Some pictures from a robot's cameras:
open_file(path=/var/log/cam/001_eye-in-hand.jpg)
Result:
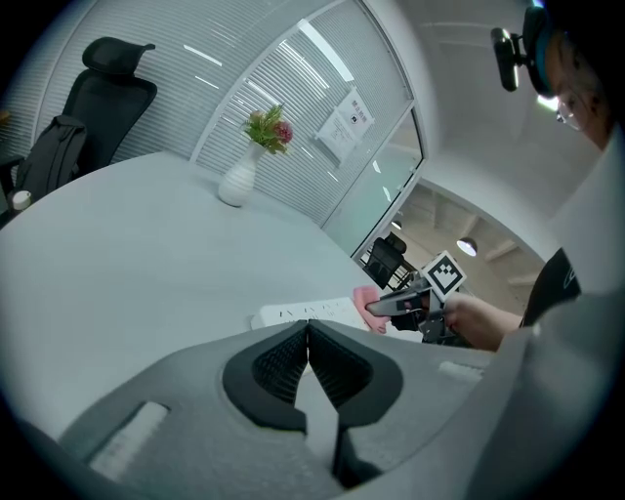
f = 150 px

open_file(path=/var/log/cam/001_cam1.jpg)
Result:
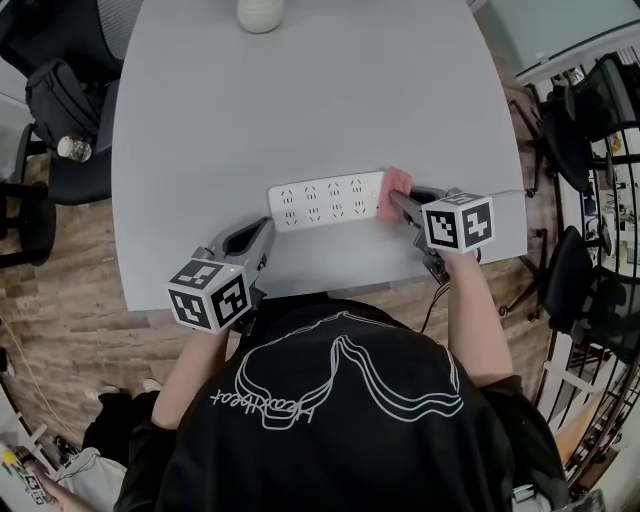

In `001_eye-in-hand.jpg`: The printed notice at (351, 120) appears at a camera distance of 867 mm.
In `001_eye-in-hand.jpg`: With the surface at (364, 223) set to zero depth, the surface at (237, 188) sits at -1509 mm.
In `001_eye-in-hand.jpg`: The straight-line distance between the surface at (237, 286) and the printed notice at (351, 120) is 1265 mm.
